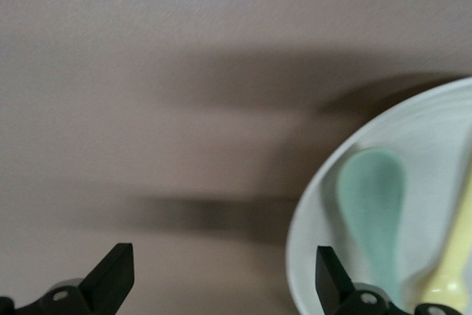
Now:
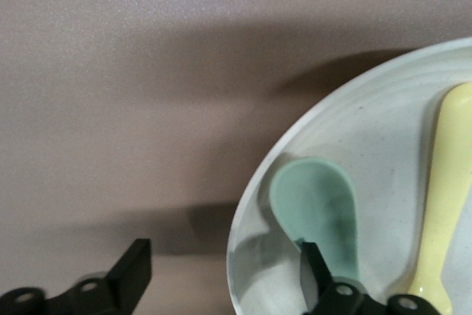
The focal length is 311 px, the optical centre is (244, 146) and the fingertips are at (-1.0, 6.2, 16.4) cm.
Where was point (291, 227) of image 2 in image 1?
[350, 214]
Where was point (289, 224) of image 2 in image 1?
[349, 211]
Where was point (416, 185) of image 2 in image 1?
[453, 188]
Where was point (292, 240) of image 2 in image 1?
[350, 225]
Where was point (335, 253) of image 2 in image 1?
[381, 241]
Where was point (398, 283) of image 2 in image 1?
[422, 272]
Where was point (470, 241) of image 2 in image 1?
out of view
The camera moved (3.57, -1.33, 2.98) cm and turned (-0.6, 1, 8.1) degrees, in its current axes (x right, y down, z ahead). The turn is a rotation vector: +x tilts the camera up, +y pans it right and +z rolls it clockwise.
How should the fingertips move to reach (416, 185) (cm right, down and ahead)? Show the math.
Match in image 1: (453, 188)
Lens distortion: small
With the camera's turn undone = (453, 188) rotated by (0.6, -1, -8.1) degrees = (449, 155)
Parallax in x = 449 - 416 = 33 px
Pixels from centre = 449 - 244 = 205 px
Depth = (focal length × move right - pixels from centre × move ahead) / parallax = (311 × 3.57 - 205 × 2.98) / 33 = (1110.27 - 610.9) / 33 = 499.37 / 33 = 15.1 cm
Right of the camera = (x - centre x) × depth / focal length = (416 - 244) × 15.1 / 311 = 8.4 cm
Down from the camera = (y - centre y) × depth / focal length = (185 - 146) × 15.1 / 311 = 1.9 cm
From the fingertips = (right, down, depth) - fingertips = (8.4, 1.9, 15.1) - (-1.0, 6.2, 16.4) = (9.4, -4.3, -1.3) cm
Between the fingers? no
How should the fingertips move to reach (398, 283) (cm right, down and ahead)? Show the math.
Match in image 1: (422, 272)
Lens distortion: small
With the camera's turn undone = (422, 272) rotated by (0.6, -1, -8.1) degrees = (430, 241)
Parallax in y = 241 - 283 = -42 px
Pixels from centre = 241 - 146 = 95 px
Depth = (focal length × move down - pixels from centre × move ahead) / parallax = (311 × (-1.33) - 95 × 2.98) / (-42) = (-413.63 - 283.1) / (-42) = -696.73 / (-42) = 16.6 cm
Right of the camera = (x - centre x) × depth / focal length = (398 - 244) × 16.6 / 311 = 8.2 cm
Down from the camera = (y - centre y) × depth / focal length = (283 - 146) × 16.6 / 311 = 7.3 cm
From the fingertips = (right, down, depth) - fingertips = (8.2, 7.3, 16.6) - (-1.0, 6.2, 16.4) = (9.2, 1.1, 0.2) cm
Between the fingers? no
